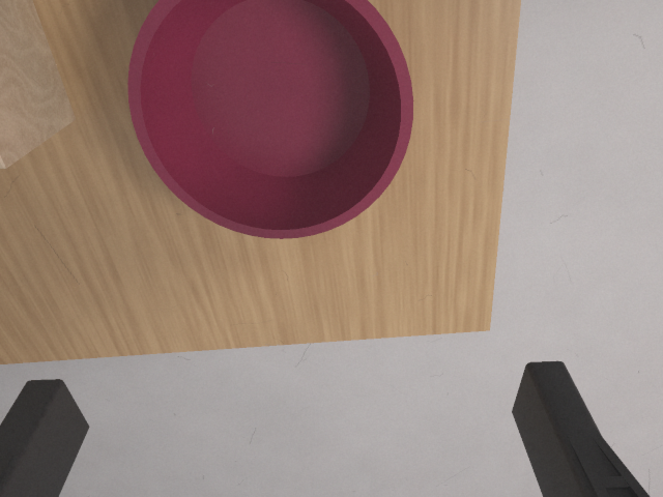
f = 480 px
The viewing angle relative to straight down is 34°.
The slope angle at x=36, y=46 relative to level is 90°.
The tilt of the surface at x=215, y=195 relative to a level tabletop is 77°.
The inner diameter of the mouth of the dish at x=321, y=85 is 7.6 centimeters.
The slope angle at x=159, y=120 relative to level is 77°.
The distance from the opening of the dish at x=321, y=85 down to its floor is 2.5 centimeters.
